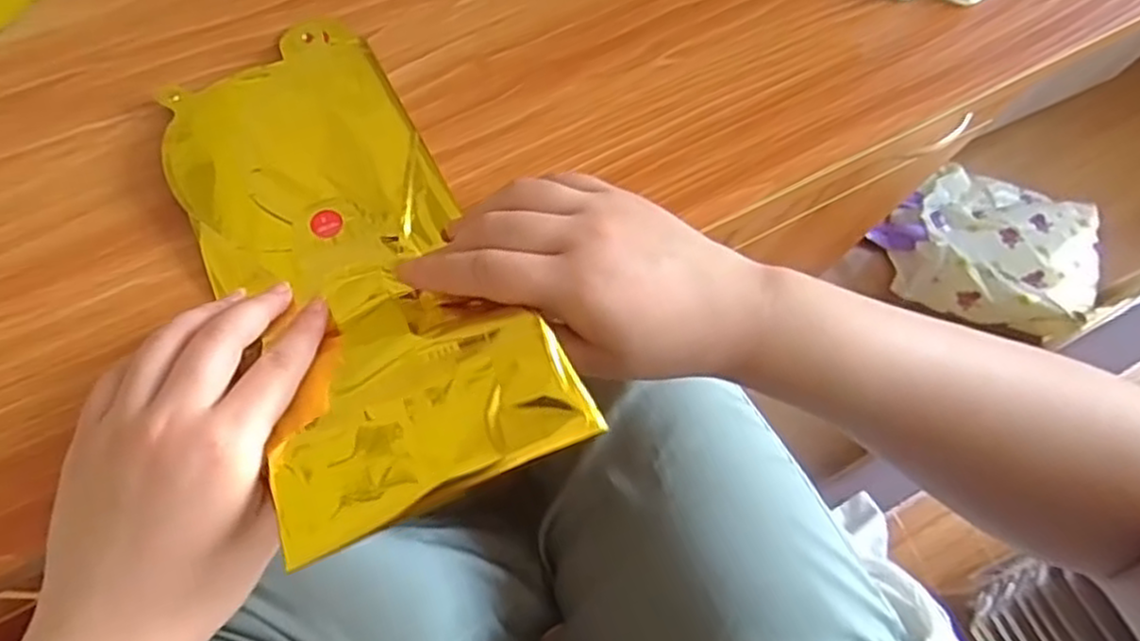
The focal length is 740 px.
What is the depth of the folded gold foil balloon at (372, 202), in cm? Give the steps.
Edge pixels: (285, 30), (487, 480)
Real size ~ 22.9 cm
Size in the image = sqrt((487 - 285)**2 + (480 - 30)**2) = 493 px
Depth = focal length * real size / size in the image = 740 * 22.9 / 493 = 34.4 cm
